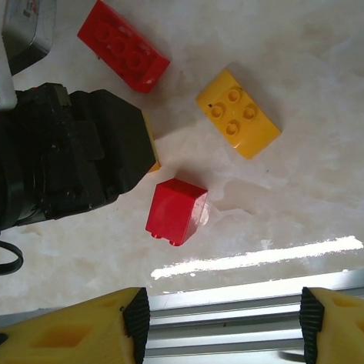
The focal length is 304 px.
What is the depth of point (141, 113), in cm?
19.5
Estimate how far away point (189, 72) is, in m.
0.233
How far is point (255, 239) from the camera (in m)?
0.244
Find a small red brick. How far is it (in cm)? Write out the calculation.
Position in the image: (175, 212)
Opposite edges: (167, 238), (184, 182)
Size in the image = sqrt((184 - 167)^2 + (238 - 182)^2) = 59 px
Real size: about 4.4 cm
Depth = focal length * real size / size in the image = 304 * 4.4 / 59 = 22.7 cm
